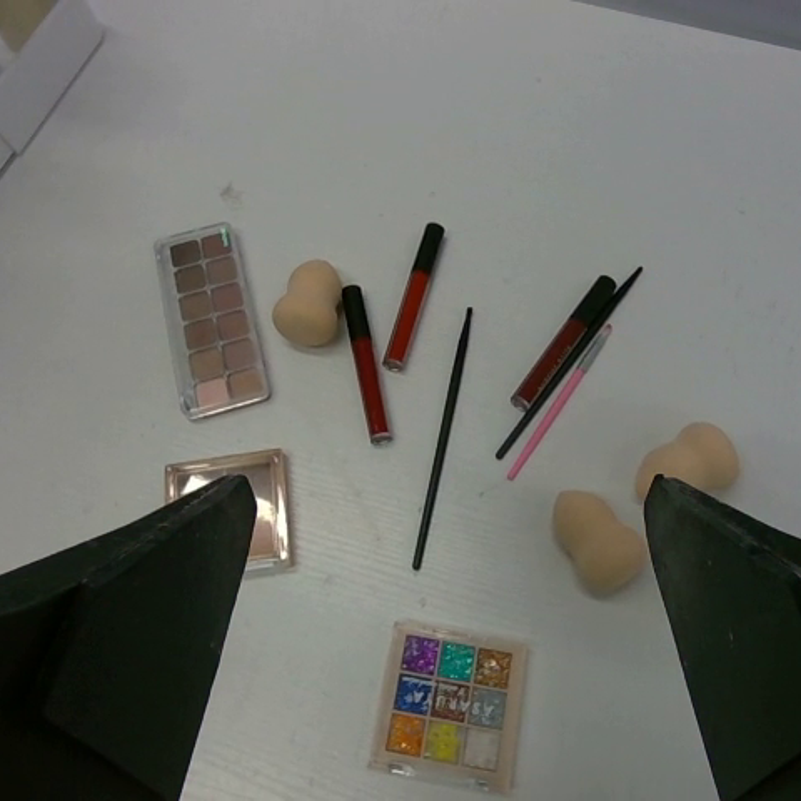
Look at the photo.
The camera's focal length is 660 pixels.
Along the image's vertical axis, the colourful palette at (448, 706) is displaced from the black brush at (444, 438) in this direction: down.
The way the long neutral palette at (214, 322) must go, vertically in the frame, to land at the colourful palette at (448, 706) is down.
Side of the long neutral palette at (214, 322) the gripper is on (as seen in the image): right
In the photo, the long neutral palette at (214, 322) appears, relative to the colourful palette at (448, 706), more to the left.
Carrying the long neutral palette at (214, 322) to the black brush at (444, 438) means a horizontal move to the right in the frame.
